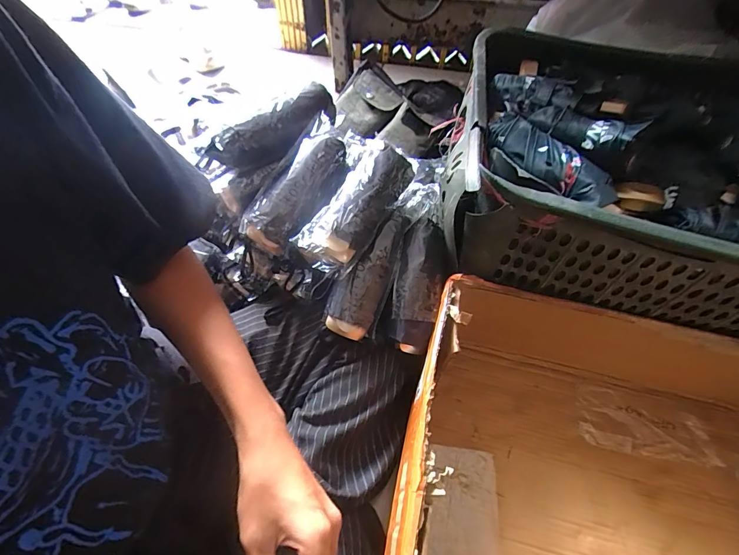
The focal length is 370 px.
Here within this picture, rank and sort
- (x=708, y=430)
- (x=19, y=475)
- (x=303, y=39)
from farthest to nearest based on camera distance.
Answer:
(x=303, y=39) > (x=708, y=430) > (x=19, y=475)

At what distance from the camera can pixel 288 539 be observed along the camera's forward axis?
26.7 cm

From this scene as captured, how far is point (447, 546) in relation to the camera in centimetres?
46.6

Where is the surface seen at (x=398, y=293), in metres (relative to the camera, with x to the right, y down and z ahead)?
(0.036, 0.019, 0.463)

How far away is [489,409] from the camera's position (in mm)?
568

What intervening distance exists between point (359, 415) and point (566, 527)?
31.3 centimetres

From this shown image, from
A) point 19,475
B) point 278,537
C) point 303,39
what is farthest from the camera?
point 303,39

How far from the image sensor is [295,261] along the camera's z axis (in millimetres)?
482

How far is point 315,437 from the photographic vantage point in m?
0.42

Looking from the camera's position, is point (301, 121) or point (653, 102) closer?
point (301, 121)

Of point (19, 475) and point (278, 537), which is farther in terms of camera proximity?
point (278, 537)

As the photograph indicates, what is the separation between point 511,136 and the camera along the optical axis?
0.42 metres

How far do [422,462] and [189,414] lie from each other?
0.768 feet

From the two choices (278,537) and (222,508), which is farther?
(222,508)

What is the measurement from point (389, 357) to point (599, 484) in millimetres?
348

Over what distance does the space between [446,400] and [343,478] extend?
0.22 metres

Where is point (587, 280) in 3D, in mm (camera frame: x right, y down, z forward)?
(257, 3, 441)

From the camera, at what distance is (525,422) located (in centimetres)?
55.9

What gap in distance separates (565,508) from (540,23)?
0.85 metres

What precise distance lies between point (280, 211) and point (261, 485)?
295 millimetres

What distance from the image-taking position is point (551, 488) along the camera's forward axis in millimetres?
510

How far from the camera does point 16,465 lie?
0.20 metres

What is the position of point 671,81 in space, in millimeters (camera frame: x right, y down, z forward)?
(460, -298, 569)
